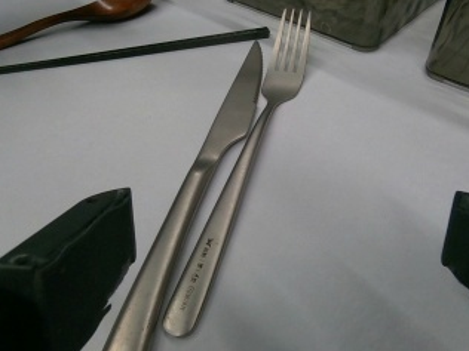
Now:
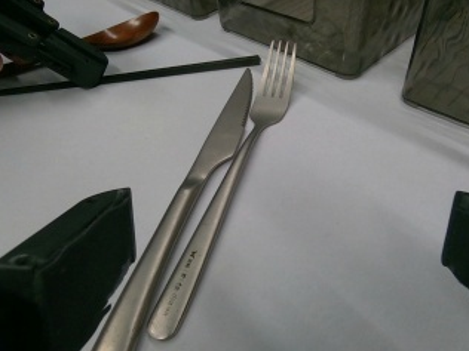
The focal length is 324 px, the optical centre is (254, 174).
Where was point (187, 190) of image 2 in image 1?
[199, 172]
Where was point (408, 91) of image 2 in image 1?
[433, 63]
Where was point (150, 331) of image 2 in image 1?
[166, 326]
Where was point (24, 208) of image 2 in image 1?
[20, 194]
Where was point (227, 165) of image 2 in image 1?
[241, 144]
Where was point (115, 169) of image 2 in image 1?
[117, 151]
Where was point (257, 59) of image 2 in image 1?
[266, 32]
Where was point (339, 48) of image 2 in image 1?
[356, 17]
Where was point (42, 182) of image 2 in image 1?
[38, 167]
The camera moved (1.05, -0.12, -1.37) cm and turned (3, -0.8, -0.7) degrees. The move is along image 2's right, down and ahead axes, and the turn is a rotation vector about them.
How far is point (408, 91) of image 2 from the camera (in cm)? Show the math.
Same point in image 1: (433, 63)
Lens distortion: small
Without the rotation = (433, 63) rotated by (-3, 0.8, 0.7) degrees = (437, 83)
Disparity in x = 437 − 408 = 29 px
Pixels from centre = 437 − 254 = 183 px
Depth = (focal length × move right − pixels from centre × move ahead) ÷ disparity = (324 × 1.05 − 183 × (-1.37)) ÷ 29 = (340.2 − (-250.71)) ÷ 29 = 590.91 ÷ 29 = 20.4 cm
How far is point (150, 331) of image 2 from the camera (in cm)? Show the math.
Same point in image 1: (166, 326)
Lens distortion: small
Without the rotation = (166, 326) rotated by (-3, 0.8, 0.7) degrees = (167, 346)
Disparity in x = 167 − 150 = 17 px
Pixels from centre = 167 − 254 = -87 px
Depth = (focal length × move right − pixels from centre × move ahead) ÷ disparity = (324 × 1.05 − (-87) × (-1.37)) ÷ 17 = (340.2 − 119.19) ÷ 17 = 221.01 ÷ 17 = 13.0 cm
